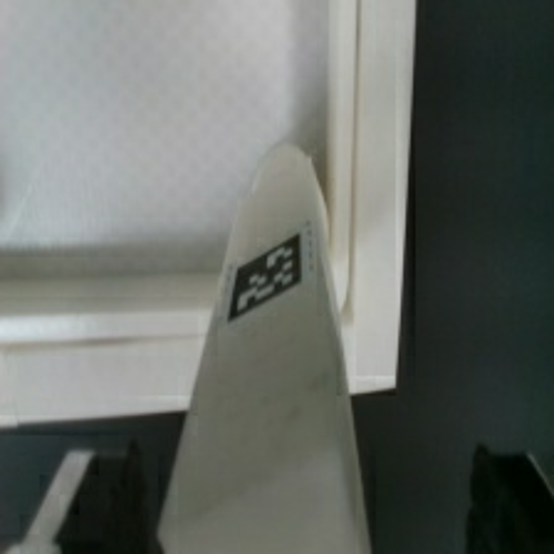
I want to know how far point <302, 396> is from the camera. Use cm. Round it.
7 cm.

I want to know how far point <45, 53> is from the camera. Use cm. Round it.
17 cm.

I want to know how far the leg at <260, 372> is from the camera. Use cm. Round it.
7 cm.

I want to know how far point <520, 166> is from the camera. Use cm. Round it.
18 cm.

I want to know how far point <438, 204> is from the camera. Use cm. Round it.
19 cm.

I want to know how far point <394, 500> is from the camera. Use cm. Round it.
22 cm.

